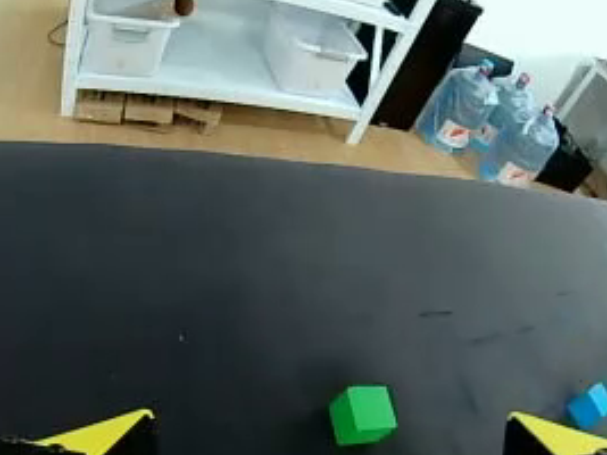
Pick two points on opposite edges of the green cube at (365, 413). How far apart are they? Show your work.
True size ~ 3.8 cm
Edge pixels: (333, 420), (391, 409)
Apparent size = sqrt((391 - 333)**2 + (420 - 409)**2) = 59 px
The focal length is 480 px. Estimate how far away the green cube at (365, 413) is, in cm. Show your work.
Depth = focal length * true size / apparent size = 480 * 3.8 / 59 = 30.9 cm
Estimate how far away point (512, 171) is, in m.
2.046
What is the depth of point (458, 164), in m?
2.155
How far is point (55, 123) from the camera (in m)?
1.348
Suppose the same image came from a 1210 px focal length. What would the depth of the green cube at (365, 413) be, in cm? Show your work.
Depth = focal length * true size / apparent size = 1210 * 3.8 / 59 = 77.9 cm
